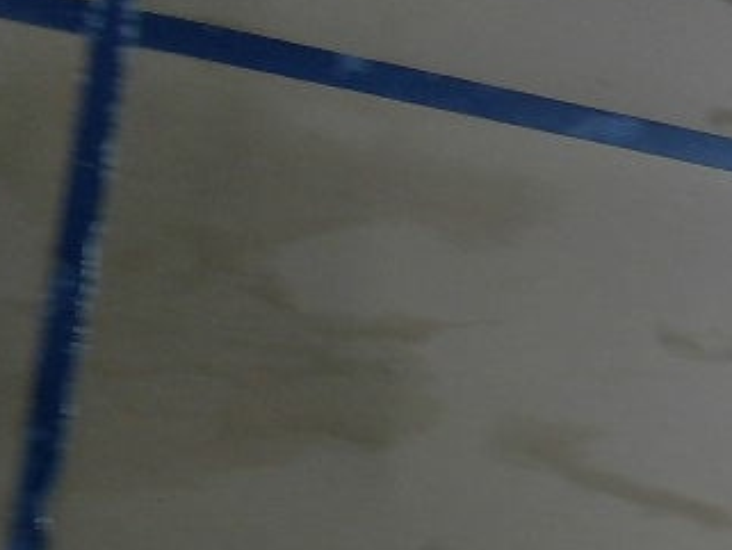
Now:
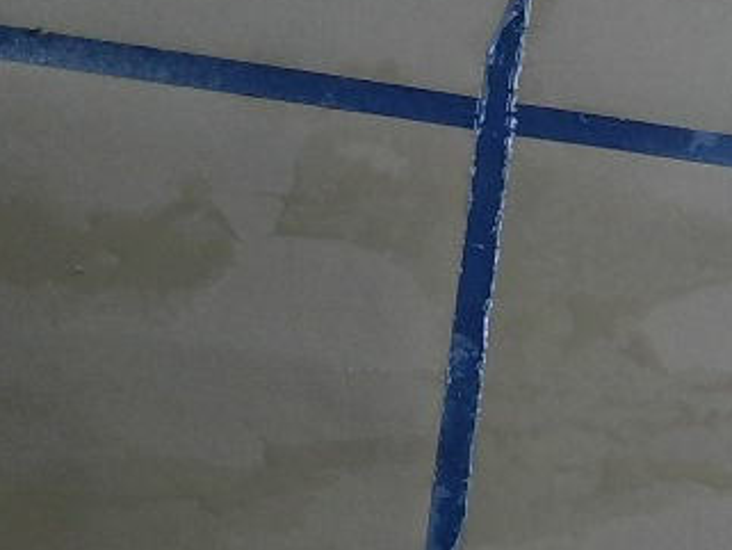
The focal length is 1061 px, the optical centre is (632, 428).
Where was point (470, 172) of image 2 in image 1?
[81, 83]
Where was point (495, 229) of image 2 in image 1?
[106, 148]
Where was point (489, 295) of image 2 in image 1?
[96, 220]
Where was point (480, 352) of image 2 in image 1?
[85, 282]
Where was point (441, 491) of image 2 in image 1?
[34, 433]
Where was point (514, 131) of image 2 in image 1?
[134, 41]
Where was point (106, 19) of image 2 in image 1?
out of view
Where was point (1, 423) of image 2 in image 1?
out of view
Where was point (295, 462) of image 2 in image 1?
out of view
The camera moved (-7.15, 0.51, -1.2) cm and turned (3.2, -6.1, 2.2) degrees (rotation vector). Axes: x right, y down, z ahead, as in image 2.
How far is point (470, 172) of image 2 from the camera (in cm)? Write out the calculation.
Same point in image 1: (81, 83)
Lens distortion: small
Corrected for the turn = (81, 83) rotated by (-3.2, 6.1, -2.2) degrees = (214, 180)
Shift in x = 214 − 470 = -256 px
Pixels from centre = 214 − 632 = -418 px
Depth = (focal length × move right − pixels from centre × move ahead) / shift = (1061 × (-7.15) − (-418) × (-1.2)) / (-256) = (-7586.15 − 501.6) / (-256) = -8087.75 / (-256) = 31.6 cm
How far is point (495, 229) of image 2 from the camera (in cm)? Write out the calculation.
Same point in image 1: (106, 148)
Lens distortion: small
Corrected for the turn = (106, 148) rotated by (-3.2, 6.1, -2.2) degrees = (237, 239)
Shift in x = 237 − 495 = -258 px
Pixels from centre = 237 − 632 = -395 px
Depth = (focal length × move right − pixels from centre × move ahead) / shift = (1061 × (-7.15) − (-395) × (-1.2)) / (-258) = (-7586.15 − 474) / (-258) = -8060.15 / (-258) = 31.2 cm
